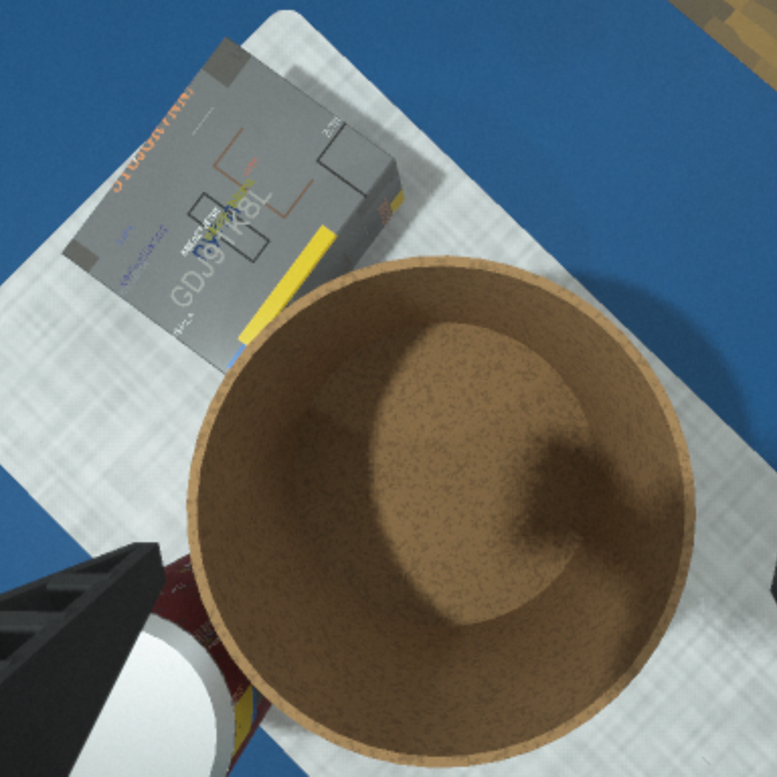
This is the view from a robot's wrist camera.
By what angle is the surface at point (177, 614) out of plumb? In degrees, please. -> 1 degree
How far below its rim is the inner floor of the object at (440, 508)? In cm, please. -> 10.9 cm
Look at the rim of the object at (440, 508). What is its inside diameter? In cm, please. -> 14.7 cm
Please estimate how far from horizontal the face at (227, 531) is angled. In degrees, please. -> 89 degrees
